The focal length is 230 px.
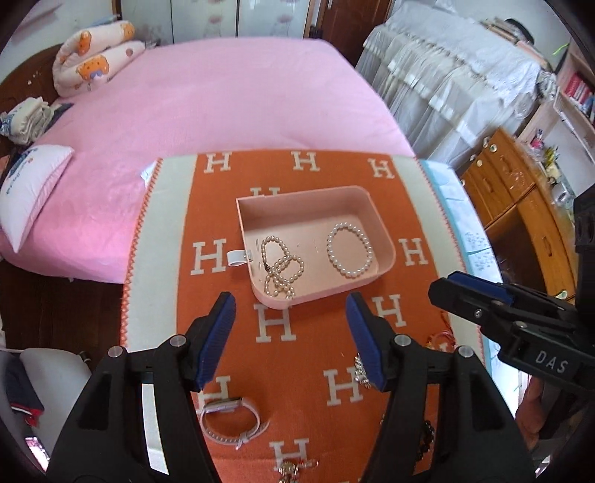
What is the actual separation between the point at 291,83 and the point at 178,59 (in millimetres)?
798

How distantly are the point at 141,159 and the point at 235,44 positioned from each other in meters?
1.212

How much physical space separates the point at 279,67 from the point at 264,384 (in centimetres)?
120.3

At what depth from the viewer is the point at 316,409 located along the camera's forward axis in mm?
201

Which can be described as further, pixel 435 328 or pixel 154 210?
pixel 154 210

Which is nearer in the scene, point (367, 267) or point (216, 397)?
point (216, 397)

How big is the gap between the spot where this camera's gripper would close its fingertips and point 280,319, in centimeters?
13.8

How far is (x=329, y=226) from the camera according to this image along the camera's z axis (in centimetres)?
32.2

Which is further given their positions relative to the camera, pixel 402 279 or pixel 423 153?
pixel 423 153

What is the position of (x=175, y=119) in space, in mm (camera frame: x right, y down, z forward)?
(-383, -383, 615)

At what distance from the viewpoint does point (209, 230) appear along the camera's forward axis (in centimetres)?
29.8

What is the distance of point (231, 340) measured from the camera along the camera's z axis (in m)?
0.233

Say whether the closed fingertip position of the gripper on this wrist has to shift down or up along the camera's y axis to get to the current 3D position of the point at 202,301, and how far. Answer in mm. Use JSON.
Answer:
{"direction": "down", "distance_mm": 44}

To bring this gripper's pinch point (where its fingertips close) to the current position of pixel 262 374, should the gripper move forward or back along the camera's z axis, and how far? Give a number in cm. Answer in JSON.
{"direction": "forward", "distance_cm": 8.7}

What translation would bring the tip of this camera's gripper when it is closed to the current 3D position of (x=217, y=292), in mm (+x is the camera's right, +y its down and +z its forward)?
(-89, 33, 127)

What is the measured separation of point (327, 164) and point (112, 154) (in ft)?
2.115

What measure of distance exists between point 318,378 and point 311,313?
0.080 m

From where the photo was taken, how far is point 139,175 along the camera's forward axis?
48.7 cm

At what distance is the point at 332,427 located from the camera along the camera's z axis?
0.623 ft

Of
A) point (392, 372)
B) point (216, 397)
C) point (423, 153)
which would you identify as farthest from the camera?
point (423, 153)

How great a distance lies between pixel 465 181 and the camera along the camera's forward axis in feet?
3.236

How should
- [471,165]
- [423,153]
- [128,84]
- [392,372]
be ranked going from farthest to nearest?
[423,153]
[471,165]
[128,84]
[392,372]

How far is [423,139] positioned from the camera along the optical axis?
1.216 m

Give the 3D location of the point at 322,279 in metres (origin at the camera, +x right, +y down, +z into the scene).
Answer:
(0.038, 0.055, 0.281)

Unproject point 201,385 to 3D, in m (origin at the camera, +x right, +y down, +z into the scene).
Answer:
(-0.031, 0.051, 0.061)

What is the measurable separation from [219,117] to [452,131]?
1182 millimetres

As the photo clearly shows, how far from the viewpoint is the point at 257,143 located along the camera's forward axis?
0.587 meters
